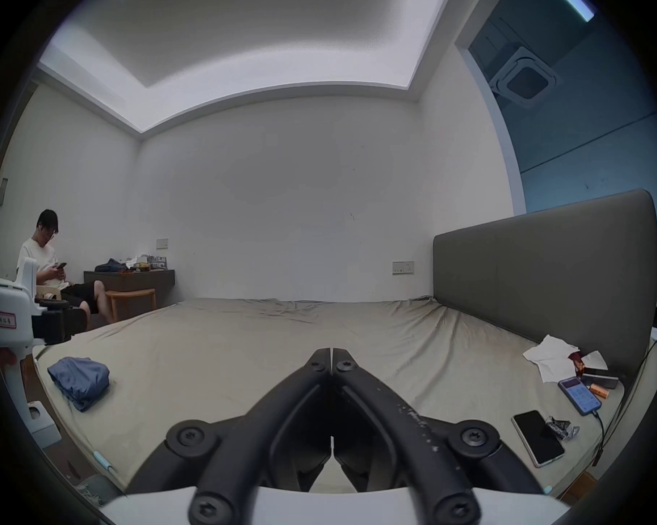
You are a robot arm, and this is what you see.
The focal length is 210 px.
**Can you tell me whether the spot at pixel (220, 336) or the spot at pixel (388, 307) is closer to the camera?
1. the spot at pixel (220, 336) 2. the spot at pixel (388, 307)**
1. the spot at pixel (220, 336)

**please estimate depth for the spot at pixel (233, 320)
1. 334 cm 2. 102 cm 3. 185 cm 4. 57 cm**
2. 102 cm

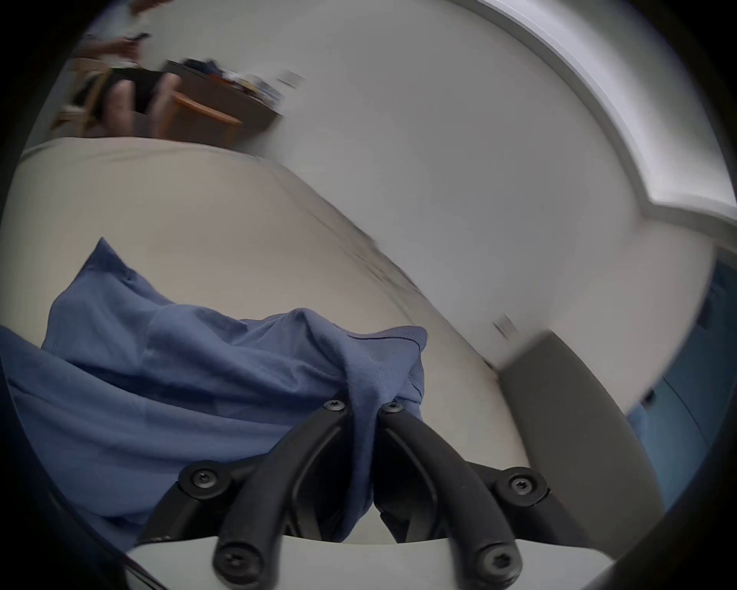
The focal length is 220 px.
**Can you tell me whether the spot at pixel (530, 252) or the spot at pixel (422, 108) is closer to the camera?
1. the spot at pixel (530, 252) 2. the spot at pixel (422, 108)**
2. the spot at pixel (422, 108)

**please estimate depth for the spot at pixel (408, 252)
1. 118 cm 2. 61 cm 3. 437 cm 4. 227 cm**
1. 118 cm

